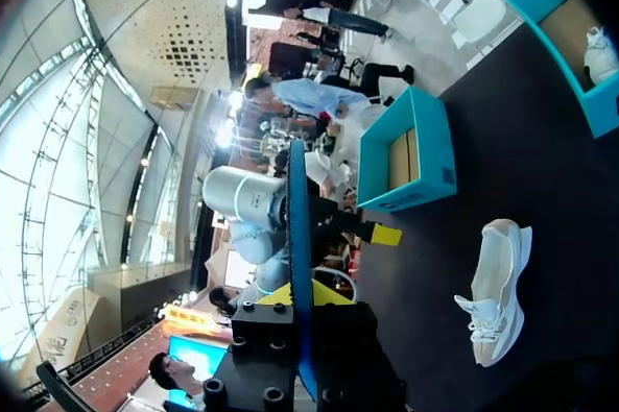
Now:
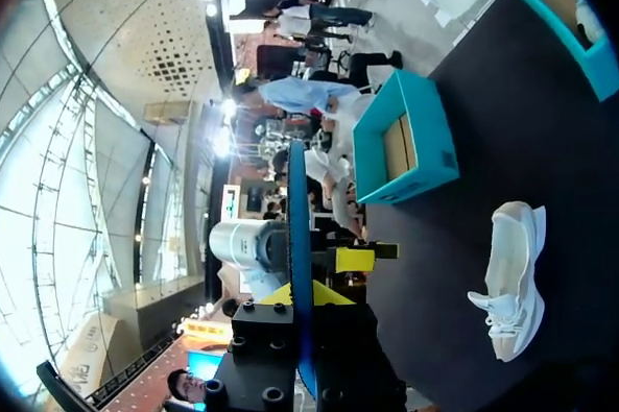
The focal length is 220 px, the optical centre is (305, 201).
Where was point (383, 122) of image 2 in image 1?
[391, 134]
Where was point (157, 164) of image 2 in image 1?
[157, 147]
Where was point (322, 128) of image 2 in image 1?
[326, 132]
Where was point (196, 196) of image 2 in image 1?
[193, 184]
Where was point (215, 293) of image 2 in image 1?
[200, 282]
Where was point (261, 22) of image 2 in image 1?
[279, 19]
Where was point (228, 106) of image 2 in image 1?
[235, 99]
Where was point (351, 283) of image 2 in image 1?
[338, 286]
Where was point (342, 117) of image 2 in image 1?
[349, 123]
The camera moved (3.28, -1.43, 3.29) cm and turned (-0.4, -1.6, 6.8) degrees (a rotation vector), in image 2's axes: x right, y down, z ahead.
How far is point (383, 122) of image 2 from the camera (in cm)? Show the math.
Same point in image 1: (391, 134)
Lens distortion: too large to triangulate
Estimated depth ~ 74.1 cm
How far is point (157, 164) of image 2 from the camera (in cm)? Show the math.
Same point in image 1: (157, 147)
Lens distortion: too large to triangulate
Estimated depth ~ 532.4 cm
